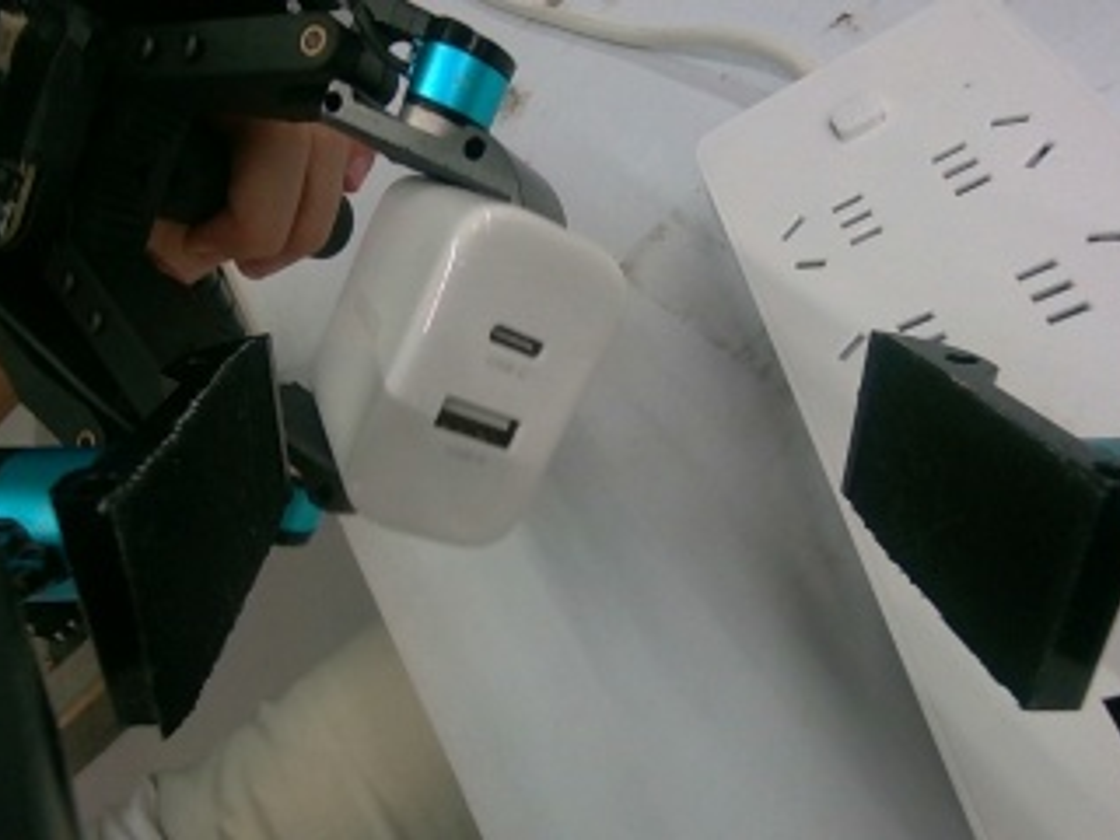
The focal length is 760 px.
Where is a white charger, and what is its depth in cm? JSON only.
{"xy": [477, 306], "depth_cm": 10.3}
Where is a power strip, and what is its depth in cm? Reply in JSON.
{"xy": [946, 204], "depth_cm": 18.2}
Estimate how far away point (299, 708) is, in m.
0.392
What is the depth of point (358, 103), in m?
0.124
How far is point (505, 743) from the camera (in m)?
0.213
